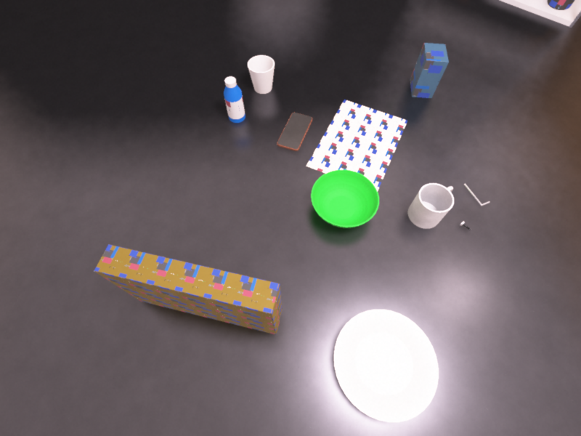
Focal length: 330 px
(1) quick check: the bottle at (234, 100) or the spot at (300, 0) closer to cam?
Solution: the bottle at (234, 100)
(2) the box at (194, 288) vs the phone at (295, 131), which is further away
Solution: the phone
(3) With the spot at (404, 371) as zero, what's the depth of the mug at (433, 200)?
Solution: 179 mm
(4) How far is the spot at (355, 51) from where the picture was taken?
Solution: 1177 mm
(5) Please determine how far apart the phone at (295, 131) and the box at (194, 288) are.
Solution: 599 mm
(6) How far into the scene is the spot at (224, 283), counting from the camera?
Solution: 556 mm
